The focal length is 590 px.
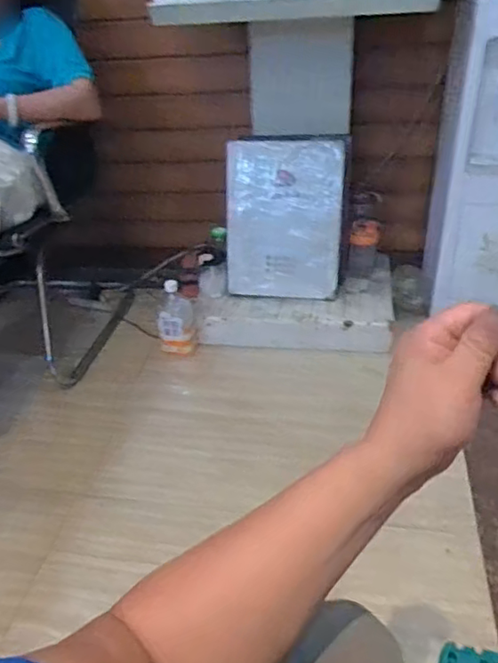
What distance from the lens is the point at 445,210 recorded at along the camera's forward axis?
5.293 ft

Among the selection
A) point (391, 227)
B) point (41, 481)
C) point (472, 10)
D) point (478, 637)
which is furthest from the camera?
point (391, 227)

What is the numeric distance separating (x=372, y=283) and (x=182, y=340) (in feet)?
2.031

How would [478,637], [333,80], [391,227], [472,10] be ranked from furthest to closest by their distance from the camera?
1. [391,227]
2. [333,80]
3. [472,10]
4. [478,637]

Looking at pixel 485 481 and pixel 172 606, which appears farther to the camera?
pixel 485 481

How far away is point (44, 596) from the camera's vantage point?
99.1 cm

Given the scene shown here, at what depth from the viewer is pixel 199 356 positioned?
5.402 feet

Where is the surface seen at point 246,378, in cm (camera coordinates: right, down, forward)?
(-0.7, 13.0, 163.6)

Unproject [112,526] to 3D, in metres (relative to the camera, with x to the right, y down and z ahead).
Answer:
(-0.257, 0.368, 1.098)

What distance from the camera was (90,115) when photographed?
1.604 meters

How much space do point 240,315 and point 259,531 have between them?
4.610ft

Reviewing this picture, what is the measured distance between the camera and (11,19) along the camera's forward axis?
68.56 inches

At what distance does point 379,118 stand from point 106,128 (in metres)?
0.796

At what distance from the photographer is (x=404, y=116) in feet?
5.842

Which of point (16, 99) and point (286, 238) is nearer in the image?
point (16, 99)

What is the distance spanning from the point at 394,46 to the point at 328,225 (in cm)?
50.8

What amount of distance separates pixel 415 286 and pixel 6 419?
4.010ft

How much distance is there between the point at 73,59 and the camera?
1586 millimetres

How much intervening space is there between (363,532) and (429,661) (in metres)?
0.667

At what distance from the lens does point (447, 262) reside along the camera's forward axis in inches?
64.29

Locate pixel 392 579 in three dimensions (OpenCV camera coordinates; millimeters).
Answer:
(254, 440, 1044)

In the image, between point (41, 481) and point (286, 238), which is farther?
point (286, 238)

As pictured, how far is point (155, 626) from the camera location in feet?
1.192
